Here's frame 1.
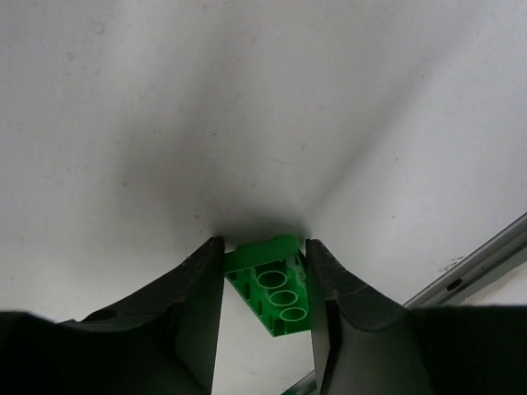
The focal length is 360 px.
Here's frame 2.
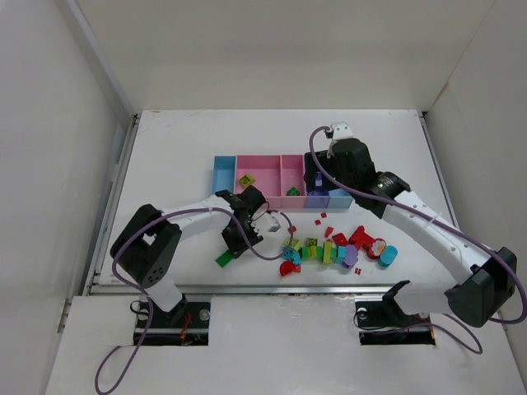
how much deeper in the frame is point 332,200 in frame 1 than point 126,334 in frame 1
about 82 millimetres

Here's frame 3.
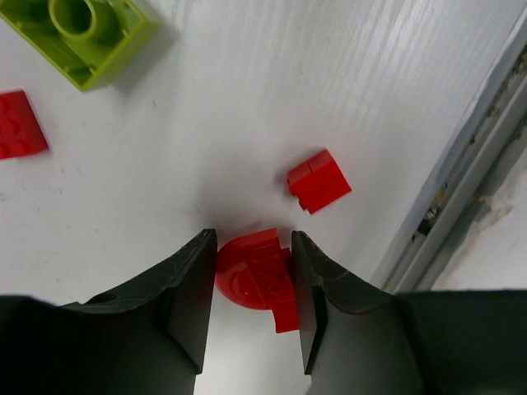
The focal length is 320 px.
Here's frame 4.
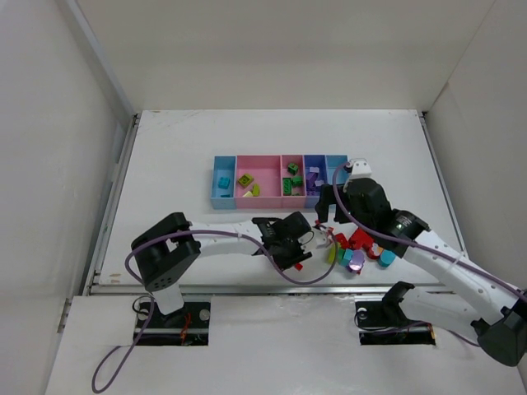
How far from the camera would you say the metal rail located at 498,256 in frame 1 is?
about 168 millimetres

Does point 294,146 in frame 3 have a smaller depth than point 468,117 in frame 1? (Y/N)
N

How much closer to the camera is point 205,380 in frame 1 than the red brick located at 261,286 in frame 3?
33 millimetres

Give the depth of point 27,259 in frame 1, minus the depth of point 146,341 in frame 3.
87 millimetres

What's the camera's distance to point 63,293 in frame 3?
about 165 millimetres

